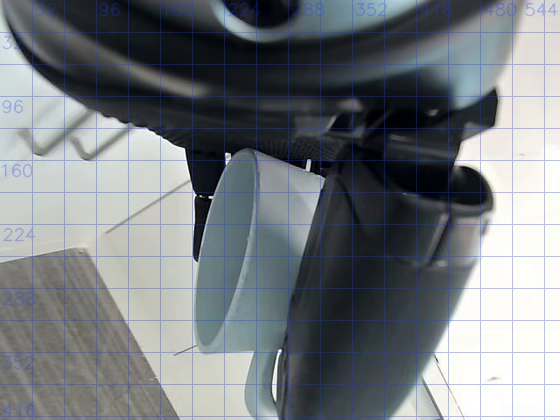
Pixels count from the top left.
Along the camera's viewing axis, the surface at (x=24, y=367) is twenty-two inches out.
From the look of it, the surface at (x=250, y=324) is three inches from the camera.
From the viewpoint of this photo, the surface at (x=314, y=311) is three inches away.
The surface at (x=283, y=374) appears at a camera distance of three inches.
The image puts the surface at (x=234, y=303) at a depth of three inches.
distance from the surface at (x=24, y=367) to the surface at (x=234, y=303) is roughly thirty inches
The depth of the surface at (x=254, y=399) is four inches.
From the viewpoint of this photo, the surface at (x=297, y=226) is four inches away.
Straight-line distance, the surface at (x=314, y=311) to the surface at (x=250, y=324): one inch.
